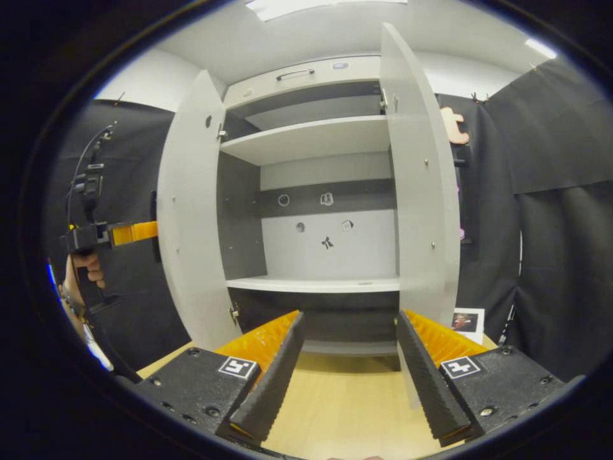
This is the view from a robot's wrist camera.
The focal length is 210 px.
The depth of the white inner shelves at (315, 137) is 491 mm.
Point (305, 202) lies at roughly 674 mm from the camera.
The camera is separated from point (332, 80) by 402 mm.
